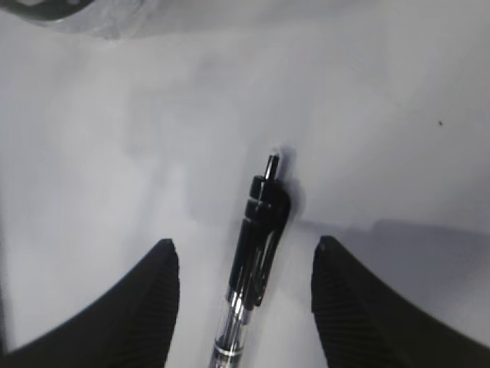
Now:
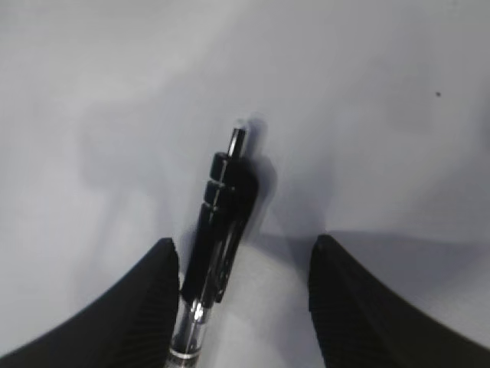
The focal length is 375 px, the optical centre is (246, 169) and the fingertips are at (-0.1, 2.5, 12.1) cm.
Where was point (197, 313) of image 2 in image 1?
[240, 314]
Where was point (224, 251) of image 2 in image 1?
[263, 259]
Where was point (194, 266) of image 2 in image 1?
[238, 272]
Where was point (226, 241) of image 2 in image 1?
[264, 249]
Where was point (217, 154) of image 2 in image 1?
[256, 177]
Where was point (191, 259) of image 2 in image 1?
[236, 265]
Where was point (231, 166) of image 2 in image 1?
[267, 187]
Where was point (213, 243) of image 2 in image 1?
[254, 251]
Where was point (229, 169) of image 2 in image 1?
[266, 190]
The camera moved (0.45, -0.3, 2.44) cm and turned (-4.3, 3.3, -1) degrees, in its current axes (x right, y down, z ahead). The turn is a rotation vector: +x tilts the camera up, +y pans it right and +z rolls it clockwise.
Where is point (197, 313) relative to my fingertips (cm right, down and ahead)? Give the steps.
Same point in image 1: (240, 314)
Lens distortion: small
Corrected for the turn = (240, 314) rotated by (4.3, -3.3, 1) degrees = (217, 283)
Shift in y = 283 − 313 = -30 px
Pixels from centre = 283 − 169 = 114 px
Depth = (focal length × move down − pixels from centre × move ahead) / shift = (375 × (-0.3) − 114 × 2.44) / (-30) = (-112.5 − 278.16) / (-30) = -390.66 / (-30) = 13.0 cm
Right of the camera = (x − centre x) × depth / focal length = (197 − 246) × 13.0 / 375 = -1.7 cm
Down from the camera = (y − centre y) × depth / focal length = (313 − 169) × 13.0 / 375 = 5.0 cm
Offset = (right, down, depth) − fingertips = (-1.7, 5.0, 13.0) − (-0.1, 2.5, 12.1) = (-1.6, 2.5, 0.9) cm
Between the fingers? no
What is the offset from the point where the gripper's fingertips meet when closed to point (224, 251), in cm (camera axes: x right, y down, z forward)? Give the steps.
Same point in image 1: (263, 259)
Lens distortion: small
Corrected for the turn = (263, 259) rotated by (4.3, -3.3, 1) degrees = (240, 230)
Shift in y = 230 − 251 = -21 px
Pixels from centre = 230 − 169 = 61 px
Depth = (focal length × move down − pixels from centre × move ahead) / shift = (375 × (-0.3) − 61 × 2.44) / (-21) = (-112.5 − 148.84) / (-21) = -261.34 / (-21) = 12.4 cm
Right of the camera = (x − centre x) × depth / focal length = (224 − 246) × 12.4 / 375 = -0.7 cm
Down from the camera = (y − centre y) × depth / focal length = (251 − 169) × 12.4 / 375 = 2.7 cm
Offset = (right, down, depth) − fingertips = (-0.7, 2.7, 12.4) − (-0.1, 2.5, 12.1) = (-0.6, 0.2, 0.3) cm
Between the fingers? yes
